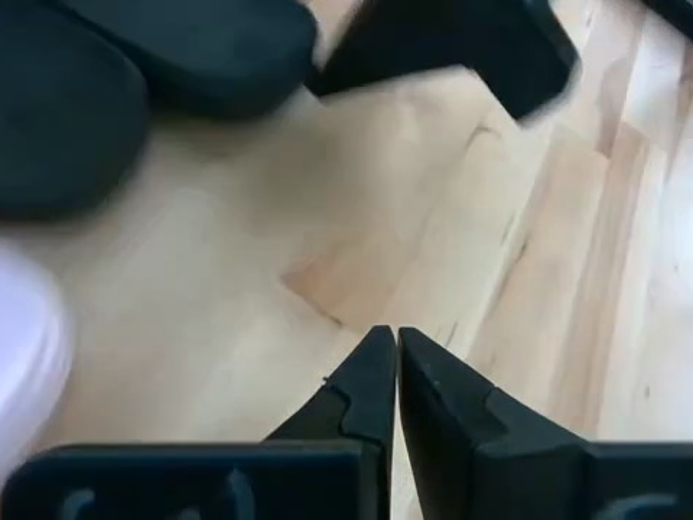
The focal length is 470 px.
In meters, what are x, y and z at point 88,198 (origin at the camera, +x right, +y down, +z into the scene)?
(-0.102, -0.024, 0.186)

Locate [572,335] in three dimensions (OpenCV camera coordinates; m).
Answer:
(0.119, 0.040, 0.243)

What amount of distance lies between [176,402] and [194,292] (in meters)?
0.05

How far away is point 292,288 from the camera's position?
0.22 meters

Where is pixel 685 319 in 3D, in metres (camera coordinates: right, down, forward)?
(0.202, 0.036, 0.273)

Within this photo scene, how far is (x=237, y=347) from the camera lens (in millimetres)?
205

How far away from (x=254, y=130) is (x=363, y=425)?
0.21 metres

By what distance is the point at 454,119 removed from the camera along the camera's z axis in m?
0.28

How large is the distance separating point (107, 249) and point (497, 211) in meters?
0.20

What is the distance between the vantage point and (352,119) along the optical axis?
0.844ft

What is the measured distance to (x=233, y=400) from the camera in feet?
0.64

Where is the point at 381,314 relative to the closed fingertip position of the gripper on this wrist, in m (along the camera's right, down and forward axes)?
(0.005, 0.005, 0.107)

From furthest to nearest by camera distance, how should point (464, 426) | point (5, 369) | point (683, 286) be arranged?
1. point (683, 286)
2. point (5, 369)
3. point (464, 426)

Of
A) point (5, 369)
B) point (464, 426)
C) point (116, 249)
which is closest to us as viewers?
point (464, 426)

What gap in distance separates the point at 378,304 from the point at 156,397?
0.336 ft

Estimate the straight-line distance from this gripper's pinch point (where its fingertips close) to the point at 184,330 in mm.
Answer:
123

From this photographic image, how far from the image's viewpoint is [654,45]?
384mm

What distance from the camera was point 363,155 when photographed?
250 mm

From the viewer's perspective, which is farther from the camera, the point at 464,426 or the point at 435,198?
the point at 435,198

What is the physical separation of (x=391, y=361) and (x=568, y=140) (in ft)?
0.89

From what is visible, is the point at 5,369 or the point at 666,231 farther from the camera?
the point at 666,231

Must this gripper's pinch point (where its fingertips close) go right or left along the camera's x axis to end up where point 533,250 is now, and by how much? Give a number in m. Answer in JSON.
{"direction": "right", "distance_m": 0.091}

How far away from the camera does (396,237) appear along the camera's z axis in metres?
0.23

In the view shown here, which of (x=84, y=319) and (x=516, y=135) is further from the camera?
(x=516, y=135)

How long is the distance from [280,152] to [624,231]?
0.702ft

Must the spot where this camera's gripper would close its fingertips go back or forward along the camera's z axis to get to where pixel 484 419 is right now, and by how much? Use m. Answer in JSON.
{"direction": "back", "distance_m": 0.046}

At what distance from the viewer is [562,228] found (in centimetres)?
27.0
